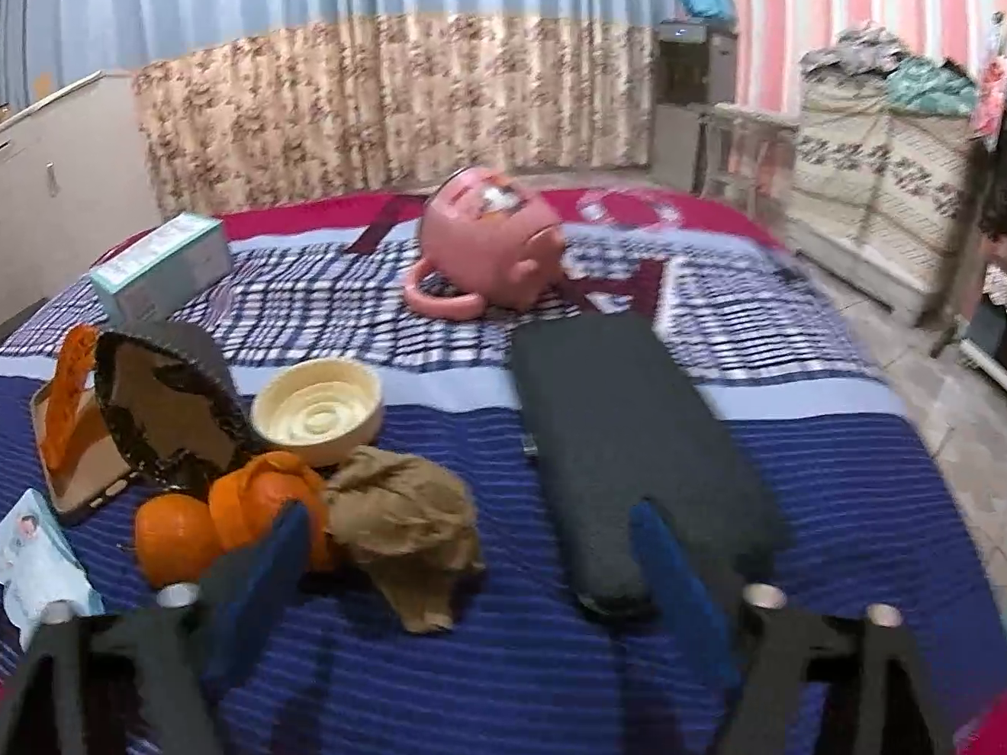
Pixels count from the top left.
Question: Pick the farther one: the dark case near column 622, row 429 or the cream bowl near column 321, row 409.
Answer: The cream bowl

Question: To pick up the pink mug near column 487, row 233, how wide is it across in mm?
Answer: 88 mm

